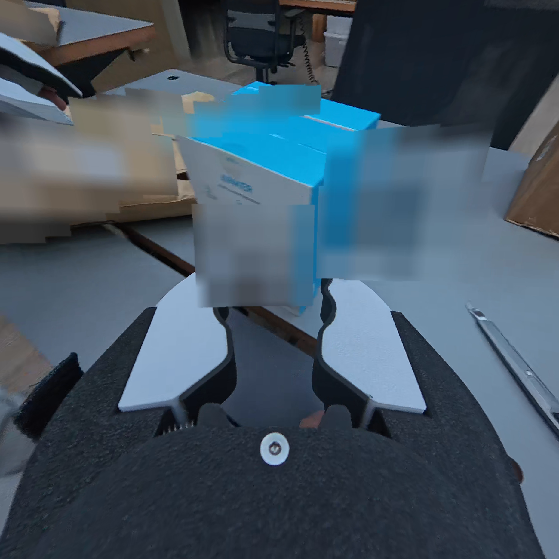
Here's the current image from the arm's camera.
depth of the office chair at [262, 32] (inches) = 69.6
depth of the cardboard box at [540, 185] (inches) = 13.0
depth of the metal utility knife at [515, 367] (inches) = 9.6
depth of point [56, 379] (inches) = 6.0
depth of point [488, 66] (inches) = 19.6
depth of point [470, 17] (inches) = 19.0
